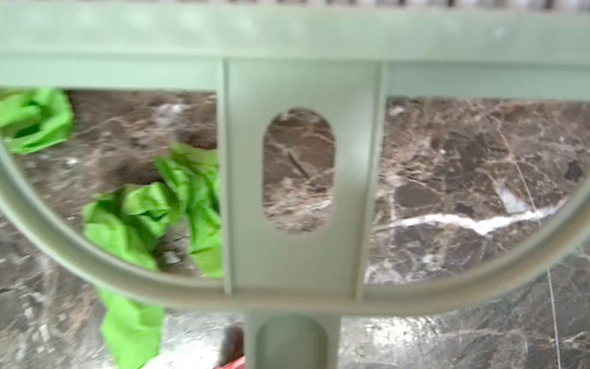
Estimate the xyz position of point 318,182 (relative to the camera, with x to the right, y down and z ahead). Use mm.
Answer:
(11, 0, 199)

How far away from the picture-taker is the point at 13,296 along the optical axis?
214 millimetres

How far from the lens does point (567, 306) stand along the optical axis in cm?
20.0

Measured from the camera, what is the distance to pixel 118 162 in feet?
0.666

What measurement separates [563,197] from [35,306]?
0.896ft

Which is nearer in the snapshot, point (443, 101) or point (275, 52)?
point (275, 52)

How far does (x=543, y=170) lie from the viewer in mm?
193

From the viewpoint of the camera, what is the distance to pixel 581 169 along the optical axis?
0.632 feet

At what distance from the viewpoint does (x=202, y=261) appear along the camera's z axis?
18.9 centimetres

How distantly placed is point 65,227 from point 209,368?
6.58 inches

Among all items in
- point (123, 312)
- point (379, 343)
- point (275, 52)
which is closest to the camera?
point (275, 52)

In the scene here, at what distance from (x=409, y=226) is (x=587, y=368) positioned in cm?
11.0

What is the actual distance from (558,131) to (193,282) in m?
0.187

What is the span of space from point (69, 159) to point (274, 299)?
0.177 m

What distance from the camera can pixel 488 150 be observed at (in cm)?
19.4

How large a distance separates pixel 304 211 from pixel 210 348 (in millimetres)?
85

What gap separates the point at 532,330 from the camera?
0.202 meters

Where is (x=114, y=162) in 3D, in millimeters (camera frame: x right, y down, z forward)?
(-91, -10, 203)

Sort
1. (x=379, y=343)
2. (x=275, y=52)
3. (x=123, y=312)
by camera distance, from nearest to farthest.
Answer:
(x=275, y=52), (x=123, y=312), (x=379, y=343)

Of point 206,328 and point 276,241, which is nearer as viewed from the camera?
point 276,241

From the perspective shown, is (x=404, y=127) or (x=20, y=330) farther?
(x=20, y=330)

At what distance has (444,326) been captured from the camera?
204 mm

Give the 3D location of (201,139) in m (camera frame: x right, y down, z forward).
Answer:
(-0.046, -0.020, 0.200)
